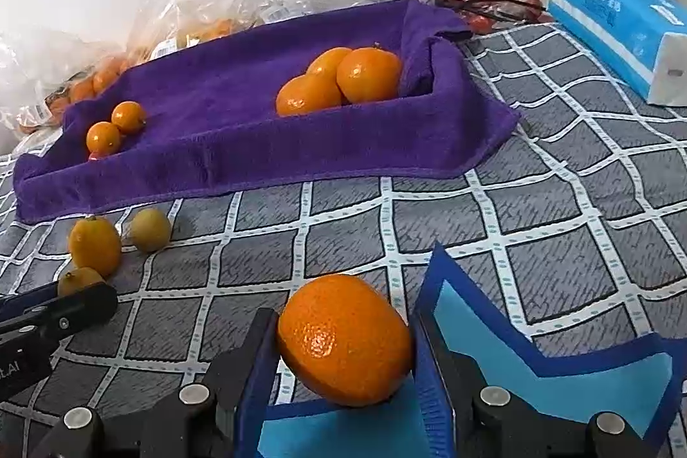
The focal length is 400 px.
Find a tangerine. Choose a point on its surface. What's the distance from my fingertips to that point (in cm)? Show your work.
Where the fingertips would meet: pixel (348, 329), depth ≈ 12.9 cm
Tangerine: pixel (345, 343), depth ≈ 9.9 cm
Forward = object depth − fingertip depth = 9.9 − 12.9 = -3.0 cm
Right of the fingertips ≈ -0.1 cm
Down from the fingertips ≈ -0.5 cm
Distance = √(forward² + right² + down²) = √((-3.0)² + (-0.1)² + (-0.5)²) = 3.0 cm
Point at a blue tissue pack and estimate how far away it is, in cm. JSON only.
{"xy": [640, 30], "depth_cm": 17.6}
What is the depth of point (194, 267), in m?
0.186
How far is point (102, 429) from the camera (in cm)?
6.4
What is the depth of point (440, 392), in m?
0.080
